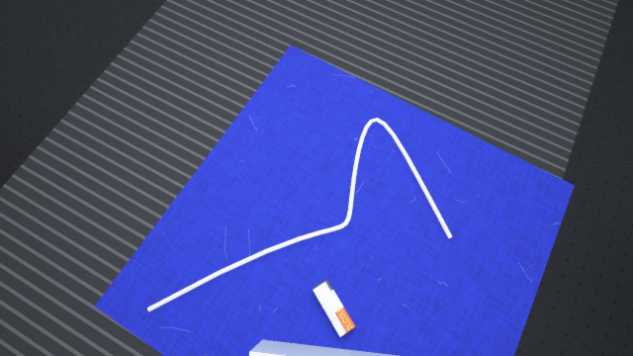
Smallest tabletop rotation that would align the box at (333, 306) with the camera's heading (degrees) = 33
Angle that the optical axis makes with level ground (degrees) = 71
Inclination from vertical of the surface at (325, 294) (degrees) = 90
